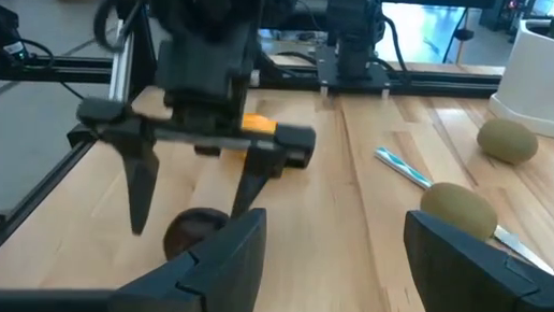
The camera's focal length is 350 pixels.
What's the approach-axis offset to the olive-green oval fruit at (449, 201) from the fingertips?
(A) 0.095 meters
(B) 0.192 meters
(B)
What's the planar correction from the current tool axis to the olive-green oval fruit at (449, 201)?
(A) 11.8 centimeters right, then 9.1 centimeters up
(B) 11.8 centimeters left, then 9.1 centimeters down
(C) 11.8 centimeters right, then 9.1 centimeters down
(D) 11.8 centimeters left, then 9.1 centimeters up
(C)
